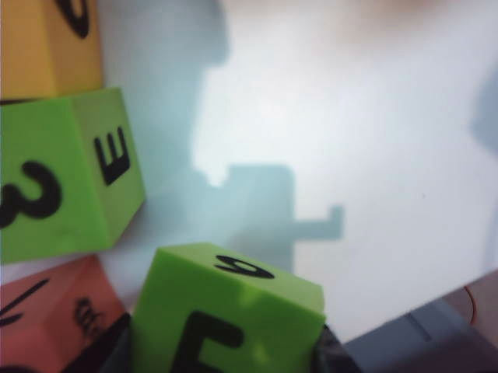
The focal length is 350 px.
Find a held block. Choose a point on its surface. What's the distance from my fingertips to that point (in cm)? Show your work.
Where the fingertips would meet: at (221, 328), depth ≈ 9.5 cm
Held block: at (234, 304), depth ≈ 9.6 cm
Ahead = object depth - fingertip depth = 9.6 - 9.5 = 0.1 cm
Right of the fingertips ≈ 0.4 cm
Down from the fingertips ≈ -0.6 cm
Straight-line distance = √(ahead² + right² + down²) = √(0.1² + 0.4² + (-0.6)²) = 0.7 cm
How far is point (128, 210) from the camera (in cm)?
13.9
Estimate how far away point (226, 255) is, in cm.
14.6
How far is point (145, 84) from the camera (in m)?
0.15
